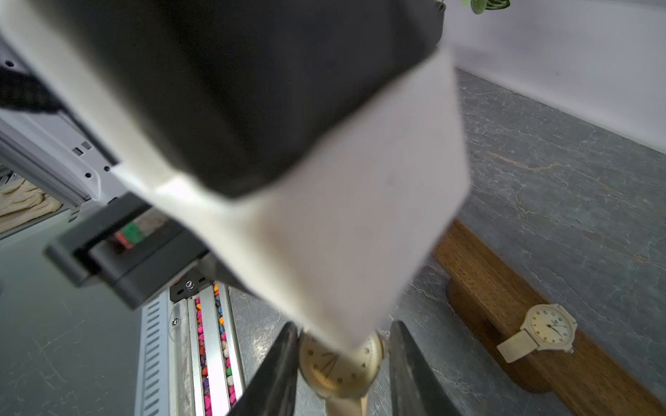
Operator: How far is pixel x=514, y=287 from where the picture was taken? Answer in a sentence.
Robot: That's 230 mm.
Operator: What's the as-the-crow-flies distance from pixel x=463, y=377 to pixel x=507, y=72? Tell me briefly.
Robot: About 617 mm, straight-line.
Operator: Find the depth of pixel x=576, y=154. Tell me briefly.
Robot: About 411 mm from the camera.
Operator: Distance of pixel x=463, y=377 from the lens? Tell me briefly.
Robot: Maybe 266 mm.
